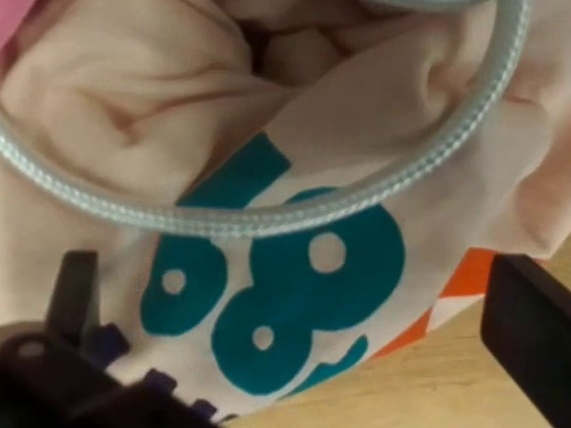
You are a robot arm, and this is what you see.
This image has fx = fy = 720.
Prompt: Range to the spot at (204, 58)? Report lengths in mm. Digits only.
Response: 178

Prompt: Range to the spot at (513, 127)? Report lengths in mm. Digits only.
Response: 190

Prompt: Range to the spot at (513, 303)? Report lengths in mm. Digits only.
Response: 159

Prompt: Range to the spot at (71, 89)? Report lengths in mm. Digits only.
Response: 169

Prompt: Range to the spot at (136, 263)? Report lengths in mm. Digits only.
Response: 171

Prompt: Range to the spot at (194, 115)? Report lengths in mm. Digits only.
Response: 174

